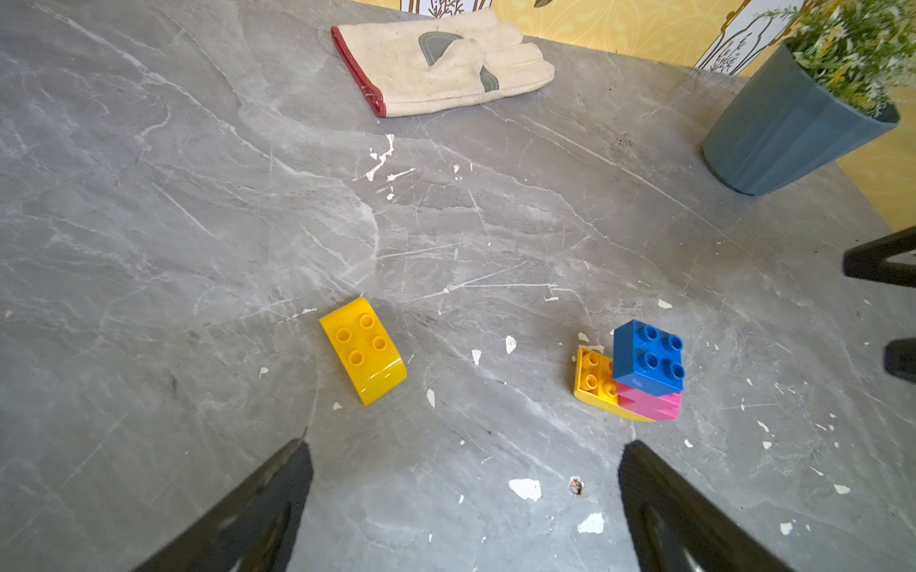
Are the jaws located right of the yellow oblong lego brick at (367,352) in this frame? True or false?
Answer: True
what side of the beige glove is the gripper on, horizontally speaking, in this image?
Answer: Right
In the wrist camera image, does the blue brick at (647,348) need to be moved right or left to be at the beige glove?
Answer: Left
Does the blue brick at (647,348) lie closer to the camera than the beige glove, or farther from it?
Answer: Closer
